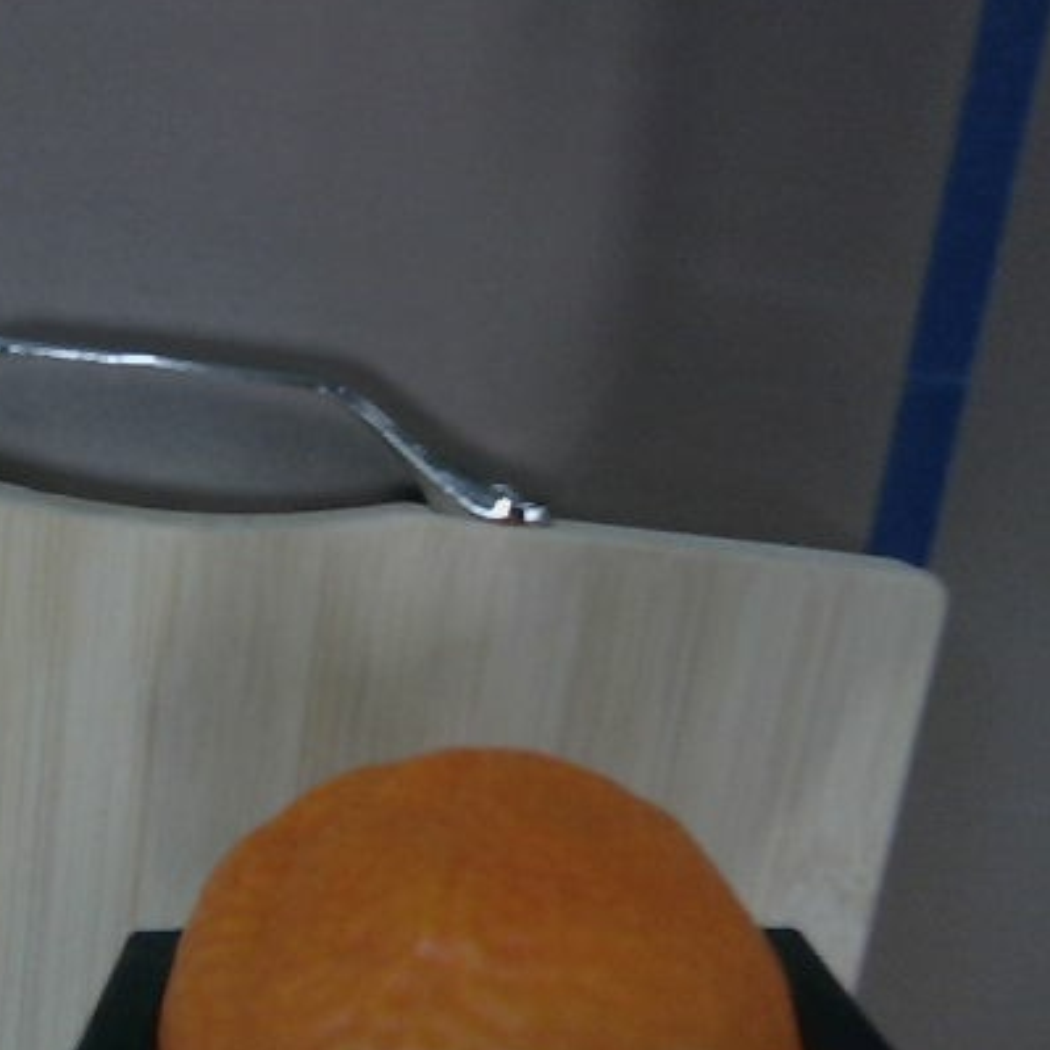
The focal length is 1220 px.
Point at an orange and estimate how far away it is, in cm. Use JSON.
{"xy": [472, 980], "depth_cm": 11.6}
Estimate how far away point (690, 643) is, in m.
0.205
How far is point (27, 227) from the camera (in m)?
0.196
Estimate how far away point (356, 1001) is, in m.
0.117
